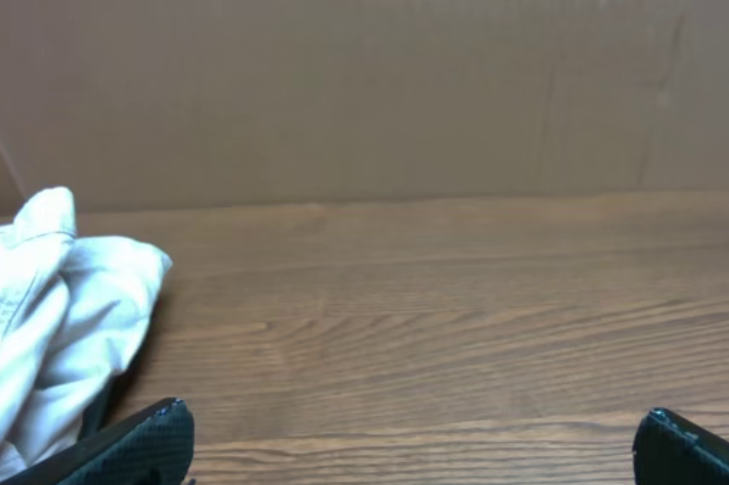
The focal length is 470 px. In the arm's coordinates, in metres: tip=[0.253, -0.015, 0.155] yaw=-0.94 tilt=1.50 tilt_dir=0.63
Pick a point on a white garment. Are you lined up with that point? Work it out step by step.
White garment: pixel (56, 289)
Going straight down, the gripper lands: below the image
Error right in the image ≈ -0.226 m
Error up in the image ≈ 0.179 m
Image right, in the arm's axes = (cos(yaw), sin(yaw)) = (cos(-0.94), sin(-0.94)) = (0.590, -0.808)
Image up, in the arm's axes = (-sin(yaw), cos(yaw)) = (0.808, 0.590)
Move = error right * image right + error up * image up = -0.226 * (0.590, -0.808) + 0.179 * (0.808, 0.590) = (0.011, 0.288) m
Goal = tip + move = (0.253, -0.015) + (0.011, 0.288) = (0.264, 0.273) m
Length of the move = sqrt(0.011^2 + 0.288^2) = 0.288 m
Lined up (within 0.02 m)? 0.288 >= 0.02, so no
